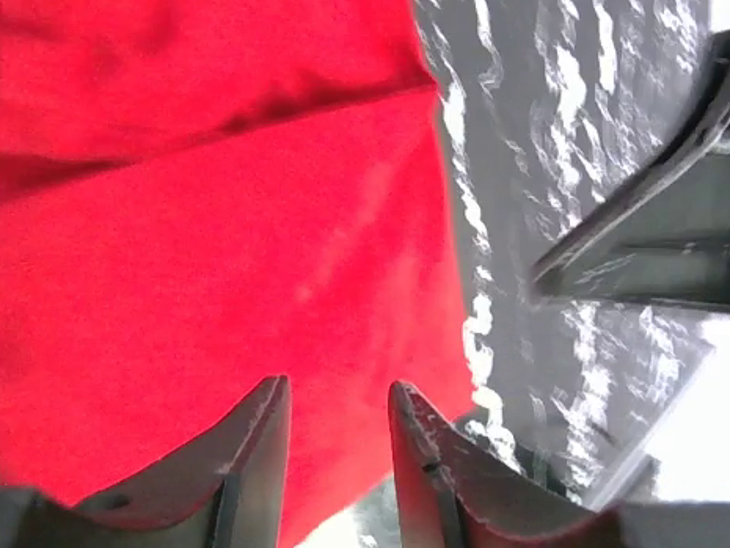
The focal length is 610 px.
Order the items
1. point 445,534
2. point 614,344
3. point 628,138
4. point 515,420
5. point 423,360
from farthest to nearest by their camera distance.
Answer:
point 614,344 > point 628,138 > point 515,420 > point 423,360 > point 445,534

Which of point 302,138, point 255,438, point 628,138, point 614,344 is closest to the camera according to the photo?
point 255,438

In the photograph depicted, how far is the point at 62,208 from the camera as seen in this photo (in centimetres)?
19.7

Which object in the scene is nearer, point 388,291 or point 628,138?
point 388,291

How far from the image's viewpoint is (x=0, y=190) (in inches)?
7.32

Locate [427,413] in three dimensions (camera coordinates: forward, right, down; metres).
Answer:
(0.115, 0.012, 0.027)

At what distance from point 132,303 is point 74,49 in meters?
0.083

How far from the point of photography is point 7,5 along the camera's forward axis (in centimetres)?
17.7

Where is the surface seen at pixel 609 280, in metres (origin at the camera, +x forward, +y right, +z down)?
(0.243, 0.096, 0.003)

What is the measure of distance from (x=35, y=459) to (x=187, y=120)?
0.417ft

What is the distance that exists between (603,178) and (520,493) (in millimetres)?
438

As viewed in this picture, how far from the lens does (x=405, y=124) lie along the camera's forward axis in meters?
0.281

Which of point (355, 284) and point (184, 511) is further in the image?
point (355, 284)

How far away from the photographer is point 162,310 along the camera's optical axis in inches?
8.58

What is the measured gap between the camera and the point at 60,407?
0.654ft

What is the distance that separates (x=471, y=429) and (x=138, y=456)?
0.241 meters

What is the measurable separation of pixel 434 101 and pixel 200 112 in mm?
119

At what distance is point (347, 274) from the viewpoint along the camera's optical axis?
267 millimetres

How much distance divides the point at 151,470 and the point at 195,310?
0.146 meters

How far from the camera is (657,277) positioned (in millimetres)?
238

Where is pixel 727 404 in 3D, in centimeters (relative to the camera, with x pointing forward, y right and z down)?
(78.6, 46.6, 16.8)

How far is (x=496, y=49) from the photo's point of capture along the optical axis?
36.1cm
